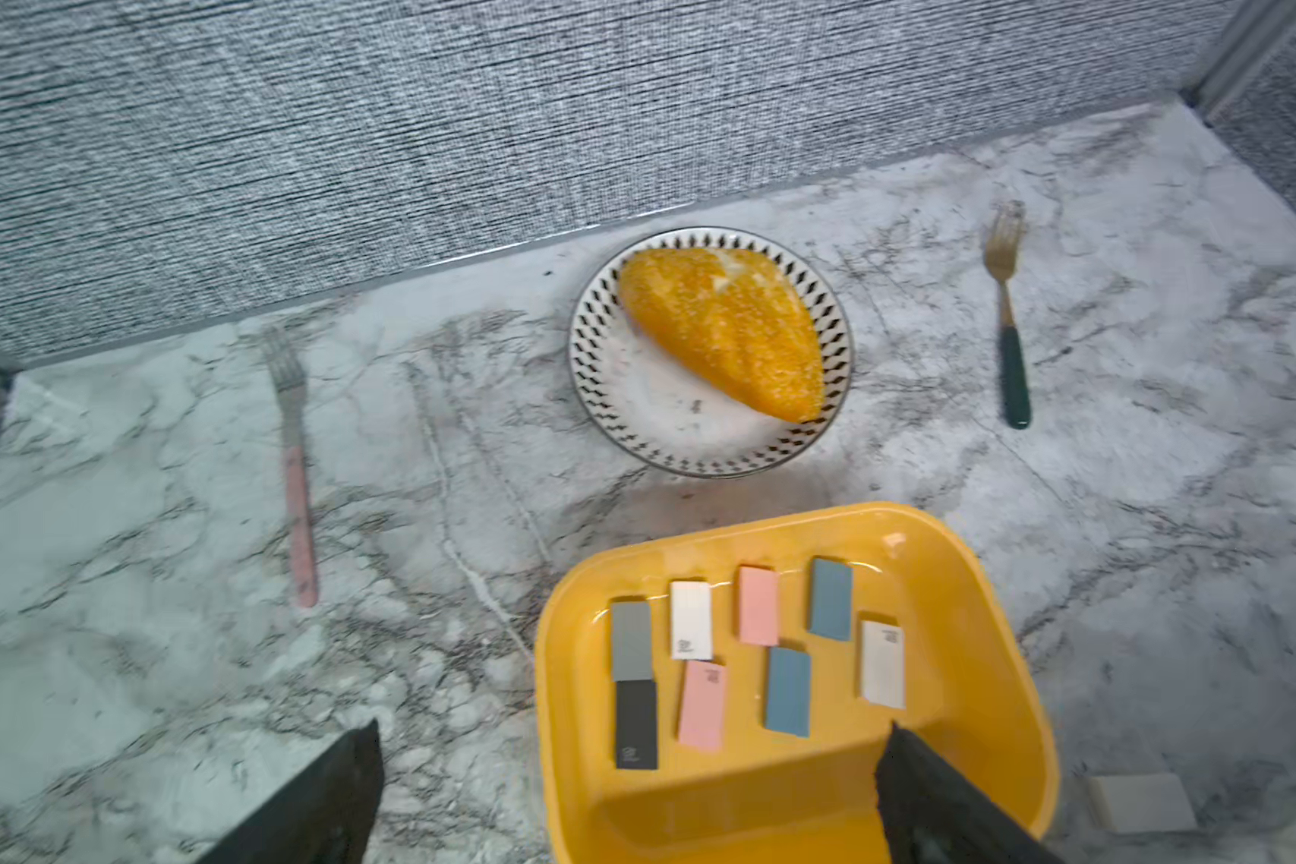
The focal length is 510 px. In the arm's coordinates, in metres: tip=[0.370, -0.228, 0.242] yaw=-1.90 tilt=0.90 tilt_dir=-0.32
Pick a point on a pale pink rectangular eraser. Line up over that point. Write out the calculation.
Pale pink rectangular eraser: pixel (701, 719)
Going straight down, the gripper lands at: (623, 727)
Offset right in the picture ~ 0.045 m
Offset up in the picture ~ 0.004 m
Picture right, in the arm's axes = (cos(yaw), sin(yaw)) = (cos(-1.90), sin(-1.90)) = (-0.323, -0.946)
Picture up, in the arm's axes = (-sin(yaw), cos(yaw)) = (0.946, -0.323)
Move = offset right * picture right + offset up * picture up = 0.045 * (-0.323, -0.946) + 0.004 * (0.946, -0.323) = (-0.011, -0.044) m
Goal = tip + move = (0.370, -0.228) + (-0.011, -0.044) = (0.359, -0.272) m
Length of the move = sqrt((-0.011)**2 + (-0.044)**2) = 0.045 m
Lined up to begin with (within 0.02 m)? 0.045 >= 0.02, so no
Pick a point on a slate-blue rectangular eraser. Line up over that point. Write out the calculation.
Slate-blue rectangular eraser: pixel (832, 577)
Going straight down, the gripper lands at: (623, 727)
Offset right in the picture ~ 0.131 m
Offset up in the picture ~ 0.080 m
Picture right, in the arm's axes = (cos(yaw), sin(yaw)) = (cos(-1.90), sin(-1.90)) = (-0.323, -0.946)
Picture up, in the arm's axes = (-sin(yaw), cos(yaw)) = (0.946, -0.323)
Move = offset right * picture right + offset up * picture up = 0.131 * (-0.323, -0.946) + 0.080 * (0.946, -0.323) = (0.033, -0.150) m
Goal = tip + move = (0.370, -0.228) + (0.033, -0.150) = (0.403, -0.378) m
Length of the move = sqrt(0.033**2 + (-0.150)**2) = 0.154 m
Lined up to begin with (within 0.02 m)? 0.154 >= 0.02, so no
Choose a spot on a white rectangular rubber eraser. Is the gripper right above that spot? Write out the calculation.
White rectangular rubber eraser: pixel (690, 596)
Going straight down, the gripper lands at: (623, 727)
Offset right in the picture ~ 0.043 m
Offset up in the picture ~ 0.069 m
Picture right, in the arm's axes = (cos(yaw), sin(yaw)) = (cos(-1.90), sin(-1.90)) = (-0.323, -0.946)
Picture up, in the arm's axes = (-sin(yaw), cos(yaw)) = (0.946, -0.323)
Move = offset right * picture right + offset up * picture up = 0.043 * (-0.323, -0.946) + 0.069 * (0.946, -0.323) = (0.051, -0.063) m
Goal = tip + move = (0.370, -0.228) + (0.051, -0.063) = (0.421, -0.291) m
Length of the move = sqrt(0.051**2 + (-0.063)**2) = 0.081 m
Lined up (within 0.02 m)? 0.081 >= 0.02, so no
